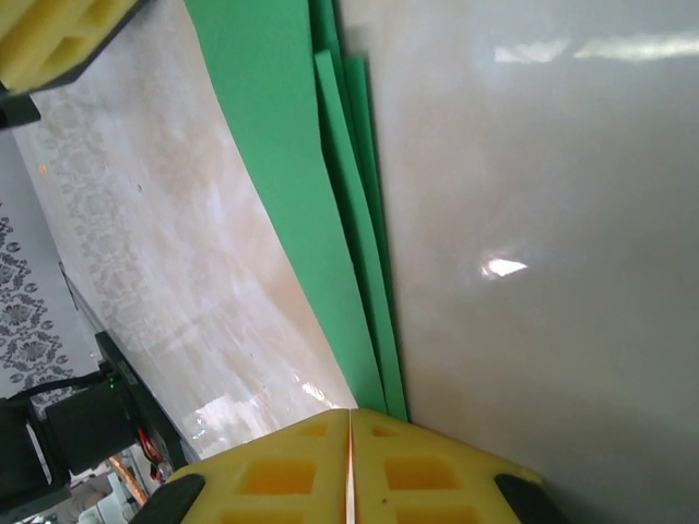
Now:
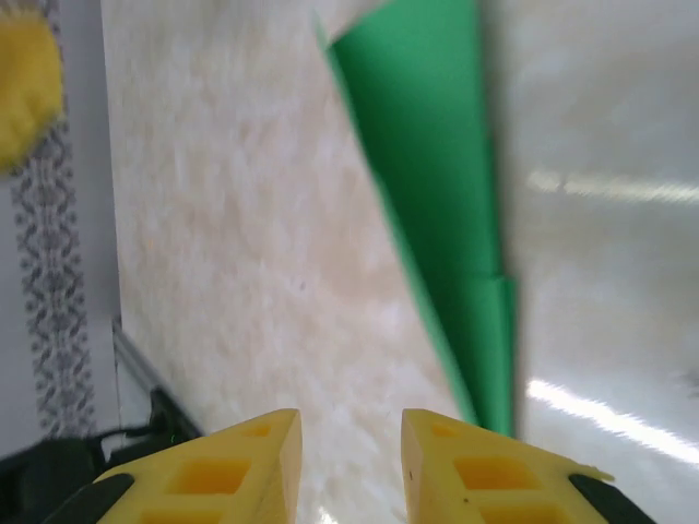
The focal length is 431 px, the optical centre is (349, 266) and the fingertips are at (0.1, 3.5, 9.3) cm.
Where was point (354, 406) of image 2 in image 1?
[223, 346]
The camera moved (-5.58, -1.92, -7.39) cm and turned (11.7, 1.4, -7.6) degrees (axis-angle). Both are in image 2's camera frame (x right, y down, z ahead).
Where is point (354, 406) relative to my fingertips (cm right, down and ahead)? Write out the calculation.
Same point in image 1: (223, 346)
Lens distortion: small
Without the rotation = (223, 346) rotated by (-11.7, -1.4, 7.6) degrees = (188, 423)
Parallax in x = 188 - 354 = -166 px
Pixels from centre = 188 - 349 = -161 px
Depth = (focal length × move right - pixels from centre × move ahead) / parallax = (431 × (-5.58) - (-161) × (-7.39)) / (-166) = (-2404.98 - 1189.79) / (-166) = -3594.77 / (-166) = 21.7 cm
Right of the camera = (x - centre x) × depth / focal length = (354 - 349) × 21.7 / 431 = 0.3 cm
Down from the camera = (y - centre y) × depth / focal length = (406 - 266) × 21.7 / 431 = 7.0 cm
Offset = (right, down, depth) - fingertips = (0.3, 7.0, 21.7) - (0.1, 3.5, 9.3) = (0.2, 3.5, 12.4) cm
Between the fingers? no
